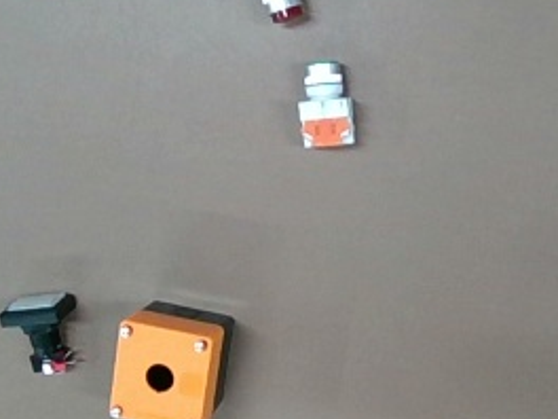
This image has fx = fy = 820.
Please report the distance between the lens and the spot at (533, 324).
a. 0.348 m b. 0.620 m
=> b. 0.620 m
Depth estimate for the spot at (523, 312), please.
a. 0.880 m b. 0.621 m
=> b. 0.621 m
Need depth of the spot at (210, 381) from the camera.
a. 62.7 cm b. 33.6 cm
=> a. 62.7 cm
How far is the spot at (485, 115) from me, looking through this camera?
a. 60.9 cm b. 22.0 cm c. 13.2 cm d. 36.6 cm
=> a. 60.9 cm
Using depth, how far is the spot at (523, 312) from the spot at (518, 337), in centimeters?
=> 2.1 cm.
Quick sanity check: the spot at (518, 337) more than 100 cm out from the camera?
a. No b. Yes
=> a. No
